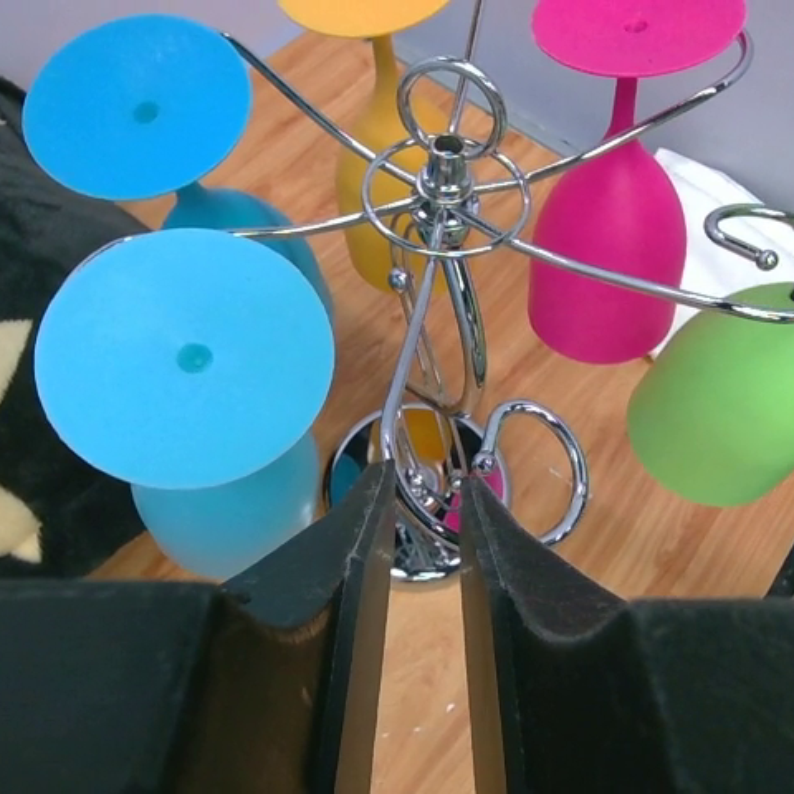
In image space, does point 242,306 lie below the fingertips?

No

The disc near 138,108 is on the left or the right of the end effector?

Left

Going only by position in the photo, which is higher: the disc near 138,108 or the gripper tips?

The disc near 138,108

